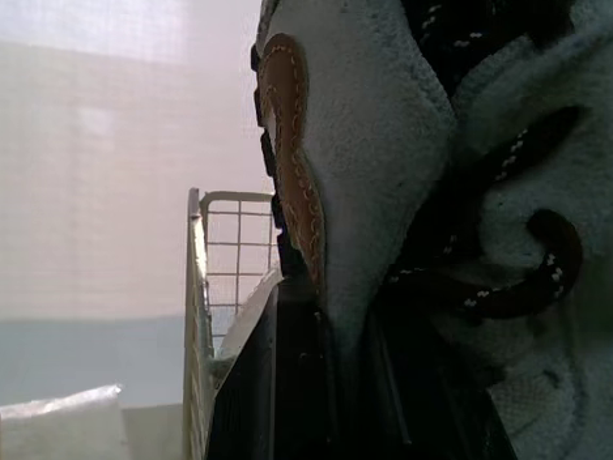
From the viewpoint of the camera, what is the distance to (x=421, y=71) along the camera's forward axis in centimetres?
6.5

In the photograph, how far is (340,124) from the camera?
0.073m

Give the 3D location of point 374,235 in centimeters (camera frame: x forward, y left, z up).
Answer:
(7.1, -0.9, -0.1)

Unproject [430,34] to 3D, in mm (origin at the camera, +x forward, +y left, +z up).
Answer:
(72, -17, 27)

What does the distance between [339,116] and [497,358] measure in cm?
4.6

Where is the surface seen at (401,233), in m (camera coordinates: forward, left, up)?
(0.071, -0.013, 0.000)

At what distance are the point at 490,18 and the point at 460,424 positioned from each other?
0.173 feet

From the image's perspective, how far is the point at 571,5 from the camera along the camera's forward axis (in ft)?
0.229

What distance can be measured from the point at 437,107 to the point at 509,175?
0.016 metres

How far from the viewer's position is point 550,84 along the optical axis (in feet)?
0.224

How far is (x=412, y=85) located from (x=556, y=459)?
0.063 m

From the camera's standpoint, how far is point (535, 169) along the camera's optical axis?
7.2 centimetres

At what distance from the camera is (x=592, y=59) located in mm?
67

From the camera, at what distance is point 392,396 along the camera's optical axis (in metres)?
0.064

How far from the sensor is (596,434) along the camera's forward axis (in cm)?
8.5

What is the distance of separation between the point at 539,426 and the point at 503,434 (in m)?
0.023

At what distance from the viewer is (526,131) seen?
0.232ft

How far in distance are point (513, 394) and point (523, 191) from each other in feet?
0.110
